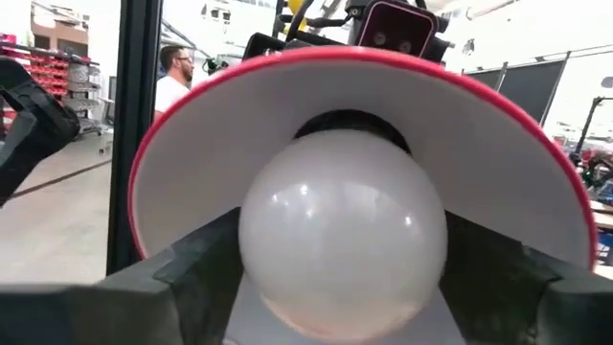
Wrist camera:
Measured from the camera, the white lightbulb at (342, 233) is 68 mm away.
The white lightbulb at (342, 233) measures 50 mm across.
